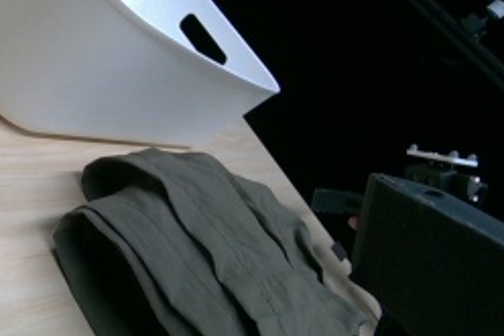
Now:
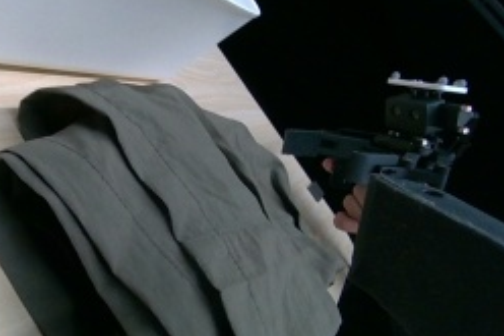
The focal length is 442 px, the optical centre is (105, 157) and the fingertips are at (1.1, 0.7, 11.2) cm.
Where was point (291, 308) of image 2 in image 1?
out of view
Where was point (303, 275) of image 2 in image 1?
[326, 319]
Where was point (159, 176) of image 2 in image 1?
[202, 228]
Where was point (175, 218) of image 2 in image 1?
[217, 262]
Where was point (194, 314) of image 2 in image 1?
out of view
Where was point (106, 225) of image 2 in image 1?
[164, 266]
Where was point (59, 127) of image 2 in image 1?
[116, 188]
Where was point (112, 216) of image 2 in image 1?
[168, 260]
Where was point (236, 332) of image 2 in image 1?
out of view
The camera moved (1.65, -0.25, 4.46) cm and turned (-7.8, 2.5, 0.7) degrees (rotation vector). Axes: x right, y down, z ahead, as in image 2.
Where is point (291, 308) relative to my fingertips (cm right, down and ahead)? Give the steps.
Same point in image 1: out of view, so can't triangulate
Estimated depth ≈ 16.7 cm
Right of the camera = (x - centre x) × depth / focal length = (291 - 105) × 16.7 / 442 = 7.0 cm
Down from the camera = (y - centre y) × depth / focal length = (308 - 157) × 16.7 / 442 = 5.7 cm
From the fingertips = (right, down, depth) - fingertips = (7.0, 5.7, 16.7) - (1.1, 0.7, 11.2) = (5.9, 5.0, 5.5) cm
Is that point where the fingertips would close? no
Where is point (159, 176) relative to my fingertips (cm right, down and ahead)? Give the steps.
Same point in image 1: (202, 228)
Lens distortion: small
Without the rotation = (202, 228) rotated by (7.8, -2.5, -0.7) degrees = (181, 166)
Shift in x = 181 - 159 = 22 px
Pixels from centre = 181 - 105 = 76 px
Depth = (focal length × move right - pixels from centre × move ahead) / shift = (442 × 1.65 - 76 × 4.46) / 22 = (729.3 - 338.96) / 22 = 390.34 / 22 = 17.7 cm
Right of the camera = (x - centre x) × depth / focal length = (159 - 105) × 17.7 / 442 = 2.2 cm
Down from the camera = (y - centre y) × depth / focal length = (176 - 157) × 17.7 / 442 = 0.8 cm
From the fingertips = (right, down, depth) - fingertips = (2.2, 0.8, 17.7) - (1.1, 0.7, 11.2) = (1.1, 0.1, 6.5) cm
Is that point where the fingertips would close? no
